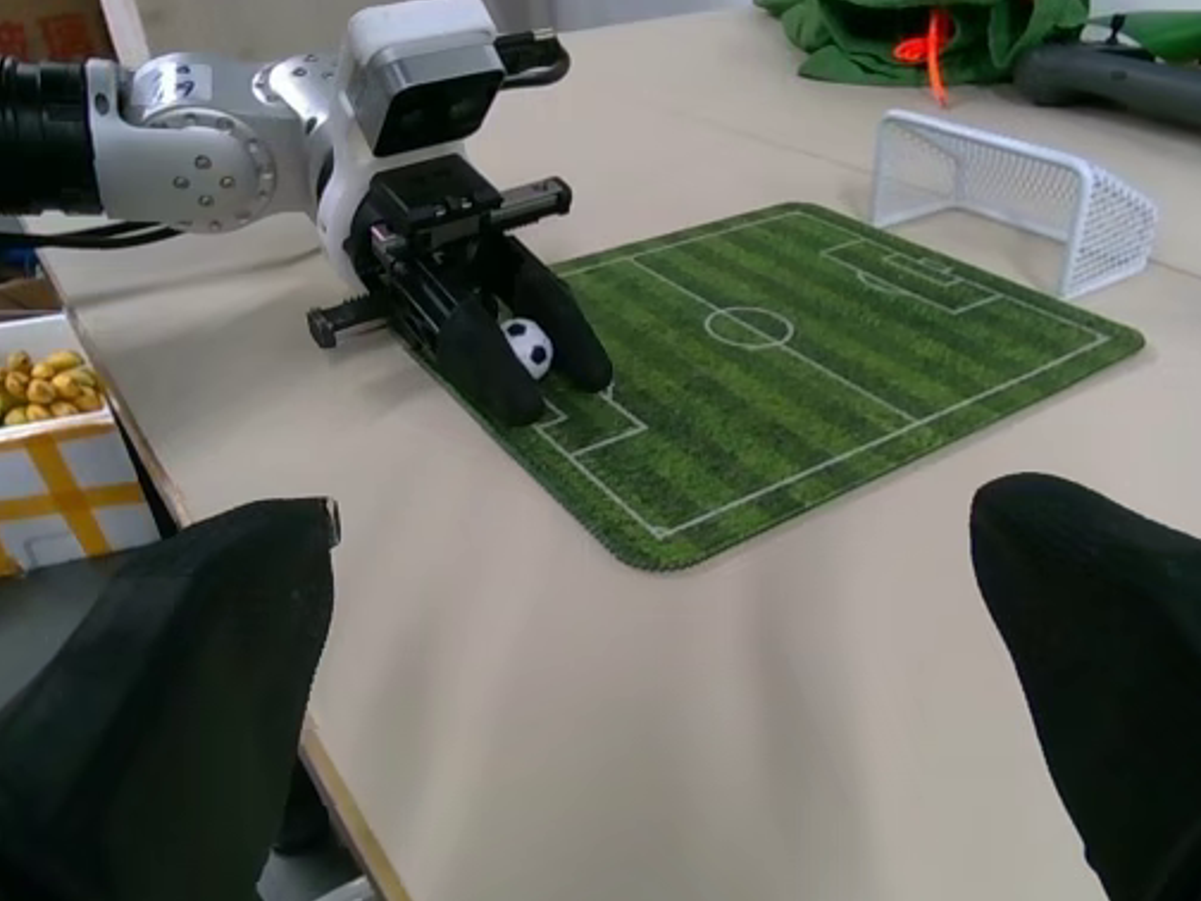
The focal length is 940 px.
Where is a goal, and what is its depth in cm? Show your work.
Position in the image: (1013, 194)
Endpoints: (876, 152), (1150, 257)
Size in pixels = √((1150 - 876)² + (257 - 152)²) = 293 px
Actual size ≈ 12.9 cm
Distance from the camera = focal length · actual size / size in pixels = 940 · 12.9 / 293 = 41.4 cm
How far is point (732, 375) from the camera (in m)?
0.34
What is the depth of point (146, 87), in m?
0.36
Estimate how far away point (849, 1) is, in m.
0.69
